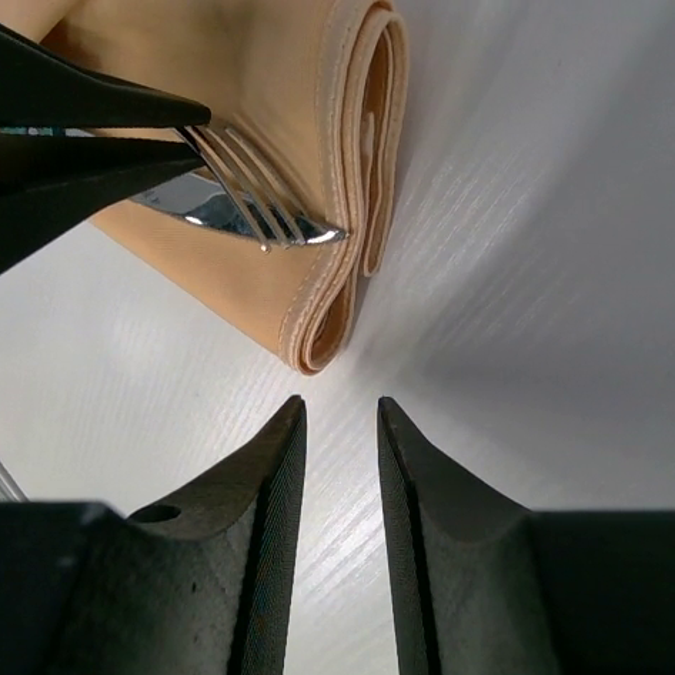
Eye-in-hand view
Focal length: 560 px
**Question:** how far r the fingers from the fork @ (x=259, y=207)
Roughly is fine.
**Answer:** My estimate: 6 centimeters.

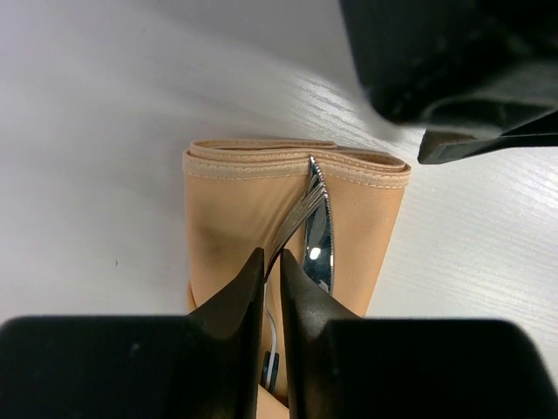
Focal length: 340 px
**Question:** how far r the fingers from the case @ (x=235, y=201)
Roughly is fine.
**Answer:** My estimate: 3 centimeters.

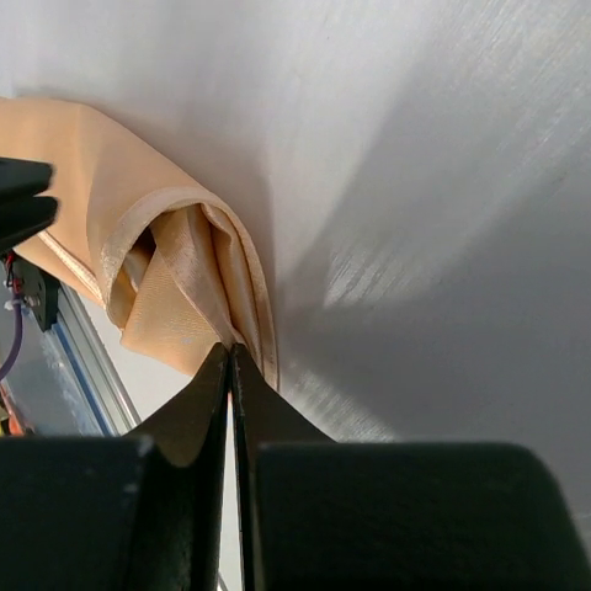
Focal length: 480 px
**Question:** how far r the fingers from the napkin @ (x=161, y=234)
Roughly is fine.
**Answer:** My estimate: 4 centimeters.

